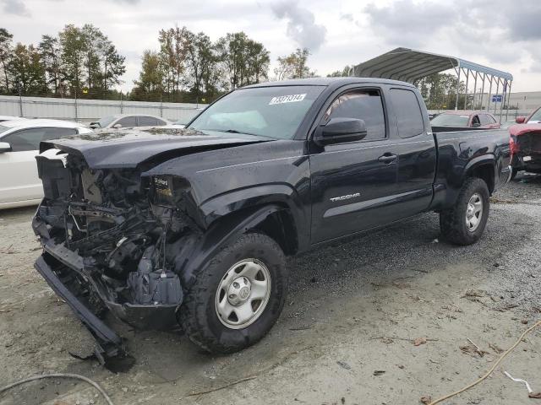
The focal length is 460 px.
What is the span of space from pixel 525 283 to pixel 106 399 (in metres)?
3.93

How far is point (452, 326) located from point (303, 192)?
5.28ft

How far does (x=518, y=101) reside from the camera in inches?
1807

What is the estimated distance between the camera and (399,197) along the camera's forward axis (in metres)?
4.38

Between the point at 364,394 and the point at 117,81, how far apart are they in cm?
5291

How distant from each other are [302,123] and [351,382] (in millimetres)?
1948

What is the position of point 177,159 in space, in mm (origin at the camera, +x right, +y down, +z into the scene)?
(-587, -276, 2904)

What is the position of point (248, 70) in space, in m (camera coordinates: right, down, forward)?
(-2.66, -16.31, 56.47)

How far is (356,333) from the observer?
3.50 metres

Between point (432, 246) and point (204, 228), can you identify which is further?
point (432, 246)

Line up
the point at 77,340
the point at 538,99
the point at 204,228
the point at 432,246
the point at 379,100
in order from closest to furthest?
the point at 204,228, the point at 77,340, the point at 379,100, the point at 432,246, the point at 538,99

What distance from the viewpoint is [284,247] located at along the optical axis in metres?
3.62

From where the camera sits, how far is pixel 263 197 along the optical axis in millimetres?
3148

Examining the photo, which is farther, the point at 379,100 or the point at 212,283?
the point at 379,100

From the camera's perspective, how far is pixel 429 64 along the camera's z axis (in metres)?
17.5

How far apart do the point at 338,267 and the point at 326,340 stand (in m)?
1.62

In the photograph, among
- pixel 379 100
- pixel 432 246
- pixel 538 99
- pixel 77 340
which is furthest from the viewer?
pixel 538 99

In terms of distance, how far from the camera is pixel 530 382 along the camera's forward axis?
2.90 meters

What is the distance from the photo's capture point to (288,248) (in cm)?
361

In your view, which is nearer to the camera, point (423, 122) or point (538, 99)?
point (423, 122)

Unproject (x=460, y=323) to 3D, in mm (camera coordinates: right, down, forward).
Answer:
(1522, 973, 3674)

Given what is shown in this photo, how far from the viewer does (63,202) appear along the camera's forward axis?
359 cm

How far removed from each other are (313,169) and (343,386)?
1.56m
